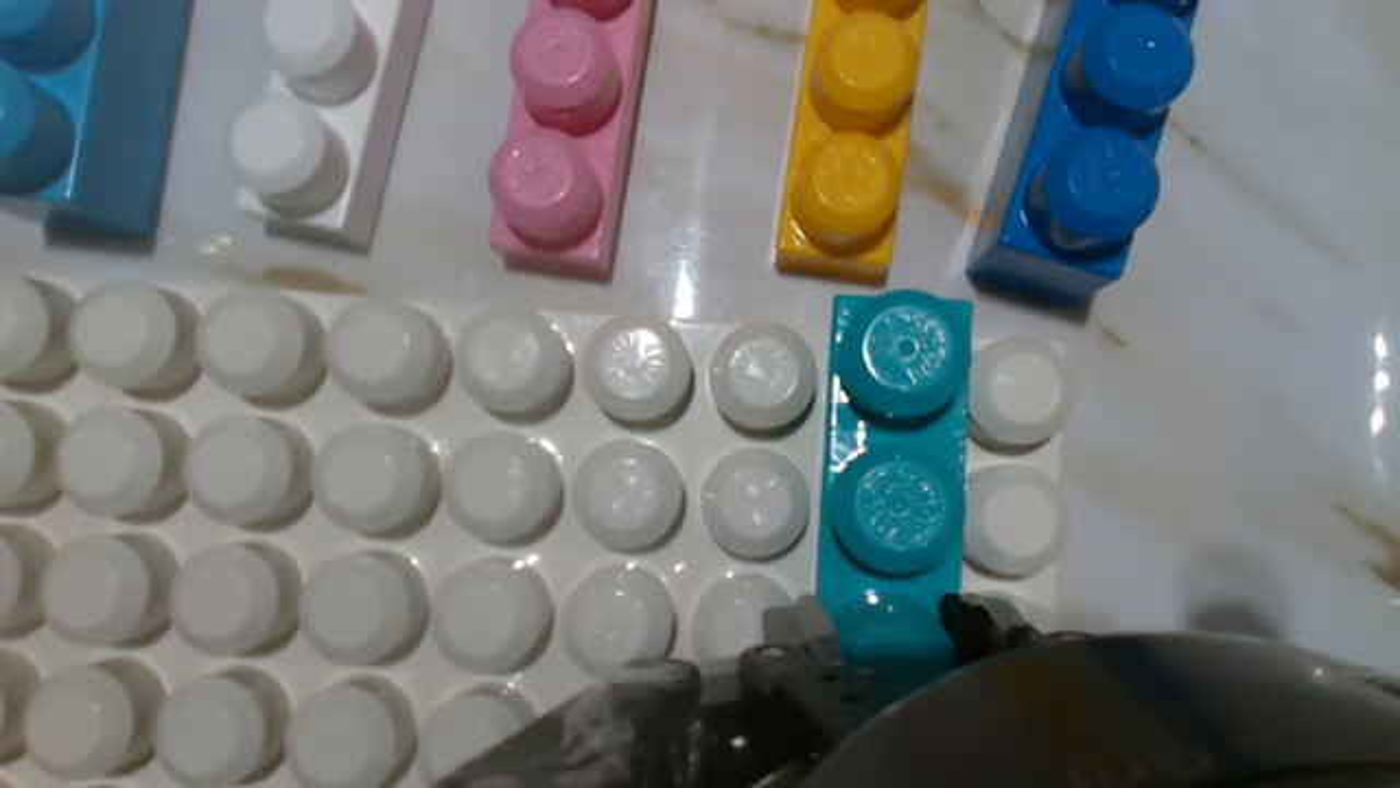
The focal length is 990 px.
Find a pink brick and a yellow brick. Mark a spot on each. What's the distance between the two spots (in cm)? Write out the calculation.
Pink brick: pixel (561, 163), depth ≈ 25.0 cm
Yellow brick: pixel (847, 154), depth ≈ 24.8 cm
Difference in the image plane ≈ 7.2 cm
Depth difference = 25.0 - 24.8 = 0.2 cm
Total distance = √(difference in the image plane² + depth difference²) = √(7.2² + 0.2²) = 7.2 cm
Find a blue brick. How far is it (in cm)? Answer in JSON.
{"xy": [1077, 184], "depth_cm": 22.7}
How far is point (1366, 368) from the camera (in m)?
0.277
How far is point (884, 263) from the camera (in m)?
0.267
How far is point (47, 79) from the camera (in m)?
0.252
